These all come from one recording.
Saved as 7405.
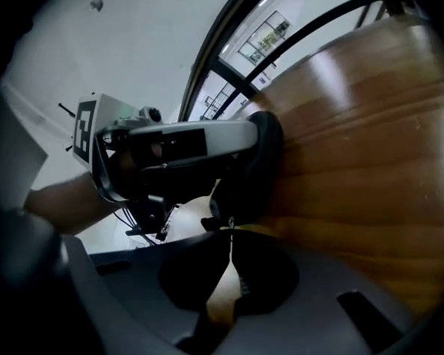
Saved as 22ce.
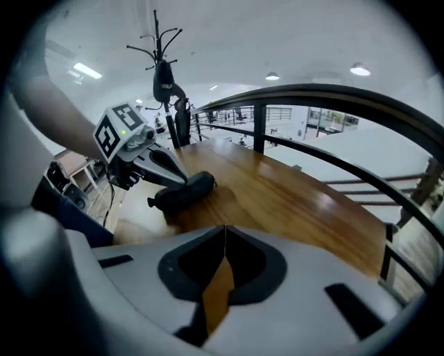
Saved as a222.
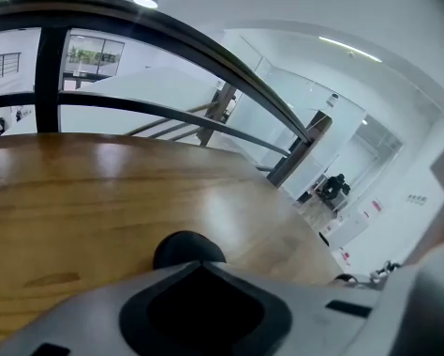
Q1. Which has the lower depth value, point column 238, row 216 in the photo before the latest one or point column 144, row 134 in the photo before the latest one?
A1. point column 144, row 134 in the photo before the latest one

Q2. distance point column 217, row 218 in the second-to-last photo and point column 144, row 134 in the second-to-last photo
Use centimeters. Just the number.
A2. 21.9

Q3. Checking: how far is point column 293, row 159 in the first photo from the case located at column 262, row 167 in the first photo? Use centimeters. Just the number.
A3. 5.3

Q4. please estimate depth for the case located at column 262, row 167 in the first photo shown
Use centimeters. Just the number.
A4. 9.2

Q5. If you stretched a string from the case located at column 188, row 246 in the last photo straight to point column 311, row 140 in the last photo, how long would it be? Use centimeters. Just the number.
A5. 150.5

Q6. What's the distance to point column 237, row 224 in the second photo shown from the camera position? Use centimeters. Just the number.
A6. 19.7

